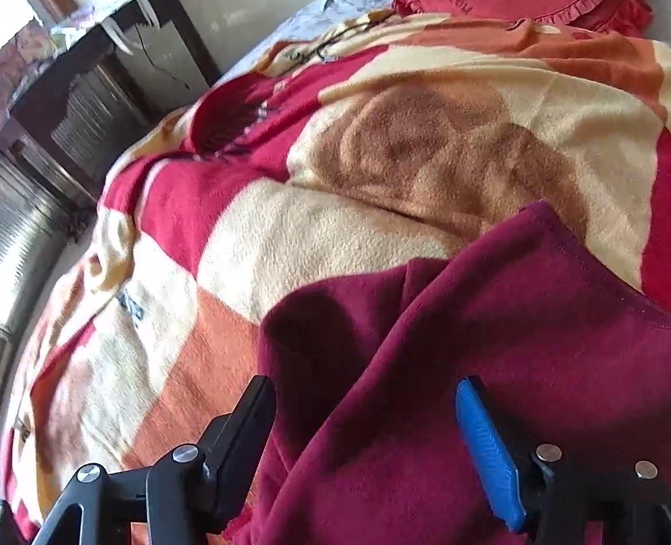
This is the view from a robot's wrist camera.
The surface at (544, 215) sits 5in from the camera.
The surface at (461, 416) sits 4in from the camera.
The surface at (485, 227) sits 7in from the camera.
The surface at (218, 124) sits 14in from the camera.
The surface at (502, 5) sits 13in from the camera.
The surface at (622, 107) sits 7in from the camera.
